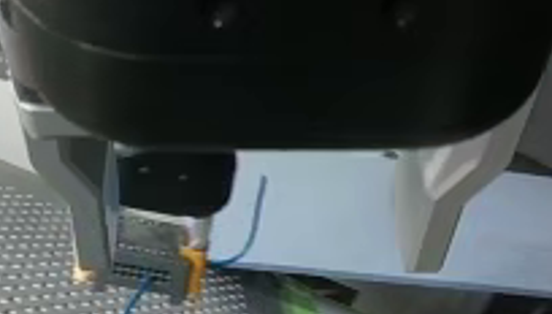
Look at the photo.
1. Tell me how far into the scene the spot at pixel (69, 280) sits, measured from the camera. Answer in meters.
0.654 m.
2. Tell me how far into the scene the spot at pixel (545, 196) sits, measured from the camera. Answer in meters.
1.252 m.
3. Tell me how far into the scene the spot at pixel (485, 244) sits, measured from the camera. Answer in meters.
0.980 m.
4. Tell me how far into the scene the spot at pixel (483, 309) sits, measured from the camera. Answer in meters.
1.420 m.
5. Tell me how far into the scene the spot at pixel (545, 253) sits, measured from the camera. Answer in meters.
0.992 m.
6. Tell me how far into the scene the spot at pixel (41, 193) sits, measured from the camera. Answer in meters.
0.791 m.
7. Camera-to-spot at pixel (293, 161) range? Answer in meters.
1.211 m.
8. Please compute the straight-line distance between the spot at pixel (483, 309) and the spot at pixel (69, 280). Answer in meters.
0.938 m.
